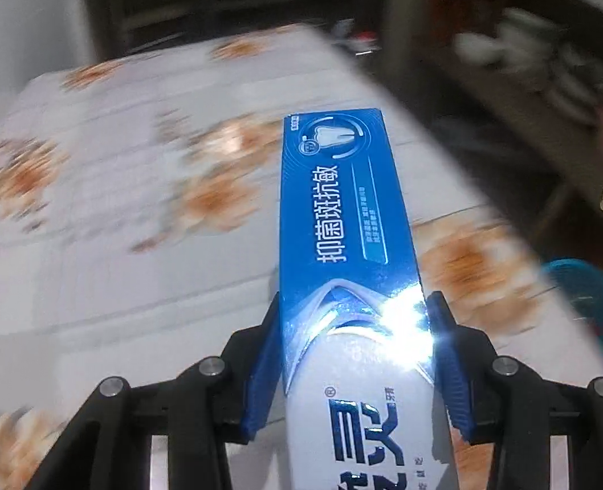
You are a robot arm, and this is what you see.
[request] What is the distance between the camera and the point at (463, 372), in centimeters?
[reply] Approx. 7.6 cm
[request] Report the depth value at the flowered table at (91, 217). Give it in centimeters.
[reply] Approx. 27.2 cm
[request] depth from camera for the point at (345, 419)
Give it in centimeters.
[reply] Approx. 8.6 cm
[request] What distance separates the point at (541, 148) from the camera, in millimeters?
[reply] Approx. 603 mm
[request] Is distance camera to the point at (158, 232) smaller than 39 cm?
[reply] Yes
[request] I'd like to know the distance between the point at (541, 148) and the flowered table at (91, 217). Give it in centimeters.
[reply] Approx. 79.5 cm
